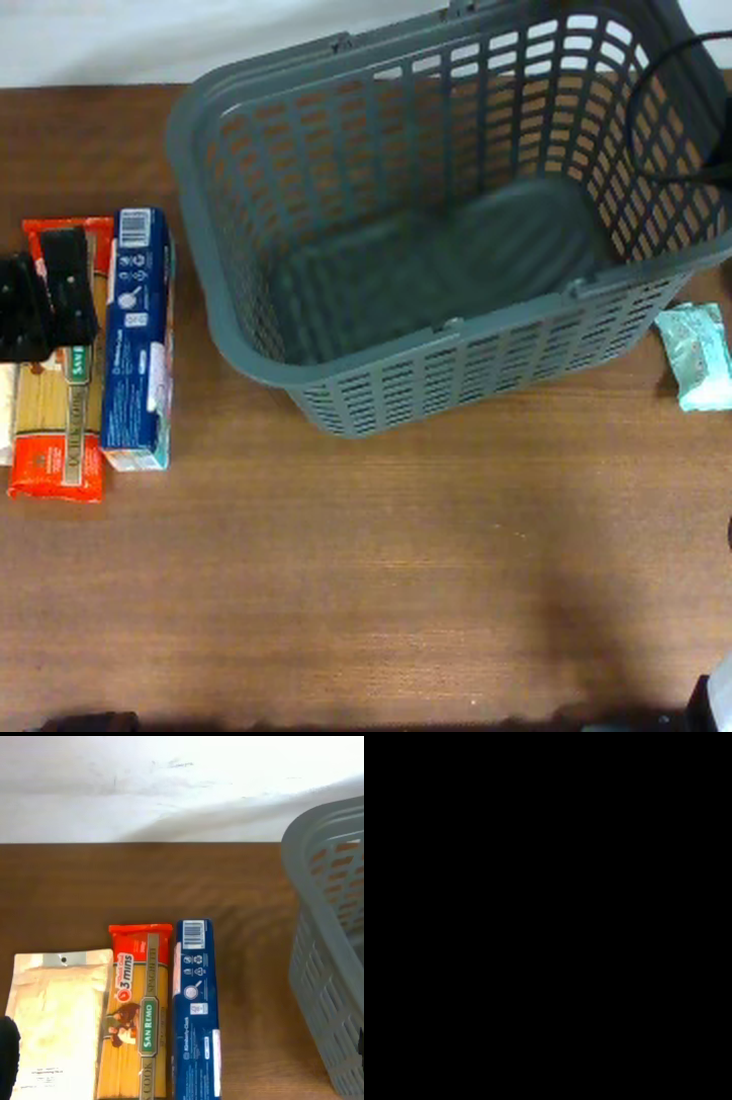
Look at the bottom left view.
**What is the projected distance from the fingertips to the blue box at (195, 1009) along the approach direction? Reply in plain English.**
The gripper's remaining advance to be level with the blue box at (195, 1009) is 252 mm.

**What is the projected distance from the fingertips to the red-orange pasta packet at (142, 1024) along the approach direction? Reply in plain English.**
The gripper's remaining advance to be level with the red-orange pasta packet at (142, 1024) is 267 mm.

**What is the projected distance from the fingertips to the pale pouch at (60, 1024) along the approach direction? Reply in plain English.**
The gripper's remaining advance to be level with the pale pouch at (60, 1024) is 275 mm.

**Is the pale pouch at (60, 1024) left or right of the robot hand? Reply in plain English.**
Horizontally, the pale pouch at (60, 1024) is offset from the gripper to the left.

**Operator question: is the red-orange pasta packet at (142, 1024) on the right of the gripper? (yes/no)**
No

